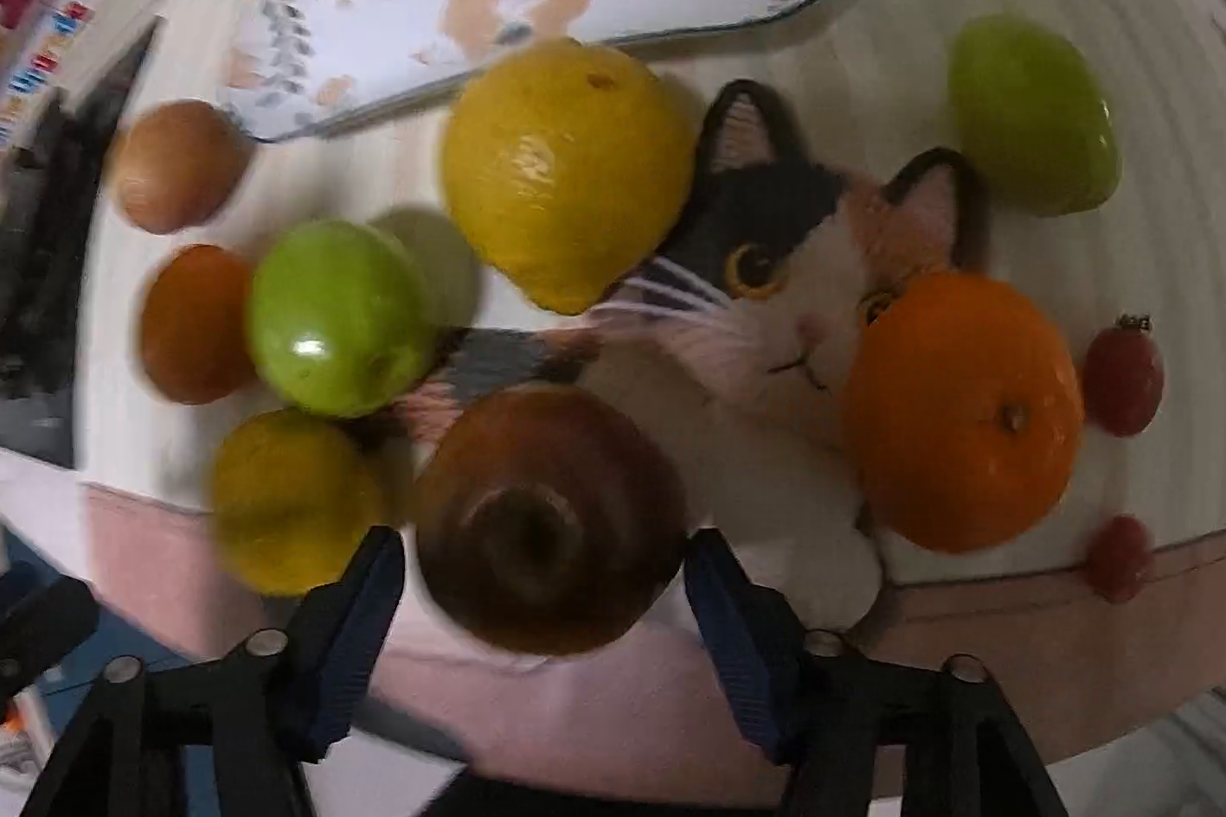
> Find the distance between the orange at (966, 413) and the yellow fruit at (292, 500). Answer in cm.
16.4
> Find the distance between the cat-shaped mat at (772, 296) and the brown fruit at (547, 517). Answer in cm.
8.8
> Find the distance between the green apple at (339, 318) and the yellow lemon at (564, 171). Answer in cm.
6.8
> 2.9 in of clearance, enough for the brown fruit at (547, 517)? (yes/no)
yes
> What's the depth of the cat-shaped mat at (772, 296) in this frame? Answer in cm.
13.4
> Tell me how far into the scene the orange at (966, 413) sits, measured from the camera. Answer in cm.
7.7
